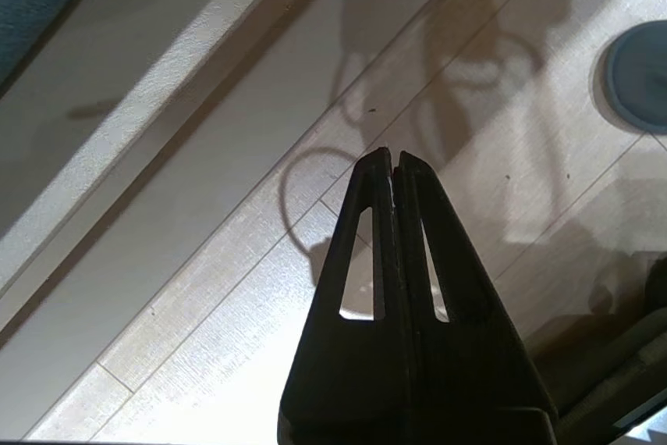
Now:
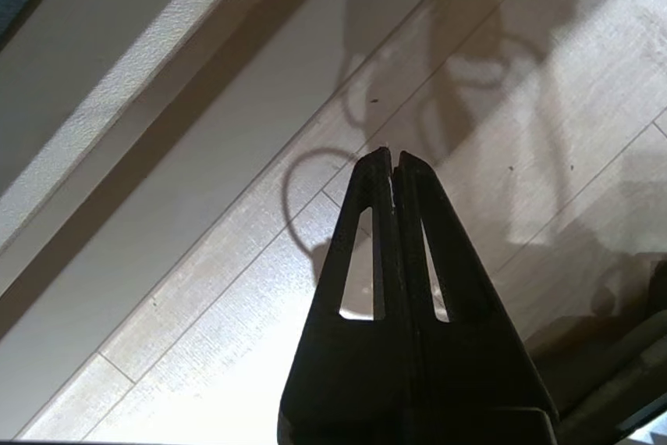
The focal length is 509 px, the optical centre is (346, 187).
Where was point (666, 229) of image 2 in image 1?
[661, 236]
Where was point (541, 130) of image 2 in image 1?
[537, 139]
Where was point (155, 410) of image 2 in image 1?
[154, 419]
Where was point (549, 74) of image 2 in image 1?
[545, 84]
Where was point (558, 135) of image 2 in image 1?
[554, 144]
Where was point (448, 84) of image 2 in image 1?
[445, 89]
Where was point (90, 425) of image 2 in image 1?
[88, 434]
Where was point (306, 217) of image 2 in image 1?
[304, 227]
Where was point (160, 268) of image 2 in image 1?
[158, 279]
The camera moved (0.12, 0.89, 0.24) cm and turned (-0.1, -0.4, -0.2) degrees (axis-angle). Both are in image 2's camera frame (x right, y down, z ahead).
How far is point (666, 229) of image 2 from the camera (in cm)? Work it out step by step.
Same point in image 1: (661, 236)
Lens distortion: small
Without the rotation = (661, 236) rotated by (0.1, 0.4, 0.2) degrees = (666, 236)
Shift in y = 236 - 229 = 7 px, too small to triangulate
Estimated depth ~ 53.5 cm
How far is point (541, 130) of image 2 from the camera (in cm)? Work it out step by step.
Same point in image 1: (537, 139)
Lens distortion: small
Without the rotation = (537, 139) rotated by (0.1, 0.4, 0.2) degrees = (541, 139)
Shift in y = 139 - 130 = 9 px, too small to triangulate
Estimated depth ~ 52.5 cm
